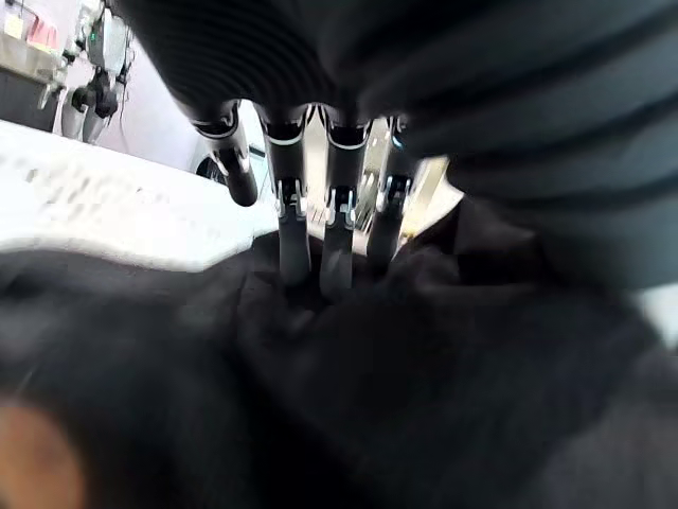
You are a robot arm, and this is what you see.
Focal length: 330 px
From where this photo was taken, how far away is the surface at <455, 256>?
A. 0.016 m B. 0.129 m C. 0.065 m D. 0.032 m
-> B
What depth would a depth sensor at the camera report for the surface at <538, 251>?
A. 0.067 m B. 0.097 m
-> B
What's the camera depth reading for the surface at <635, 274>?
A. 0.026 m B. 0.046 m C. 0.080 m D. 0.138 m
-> C
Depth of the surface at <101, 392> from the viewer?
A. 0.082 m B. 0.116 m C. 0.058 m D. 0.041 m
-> A
